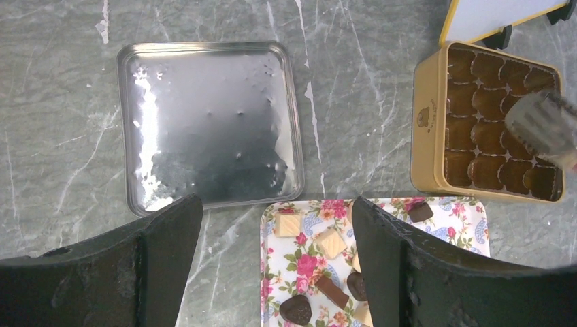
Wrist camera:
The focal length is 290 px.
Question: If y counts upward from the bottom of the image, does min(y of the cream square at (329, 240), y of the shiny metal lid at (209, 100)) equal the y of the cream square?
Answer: yes

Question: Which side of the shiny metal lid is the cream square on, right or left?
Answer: right

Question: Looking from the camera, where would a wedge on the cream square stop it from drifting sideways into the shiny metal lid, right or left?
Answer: left

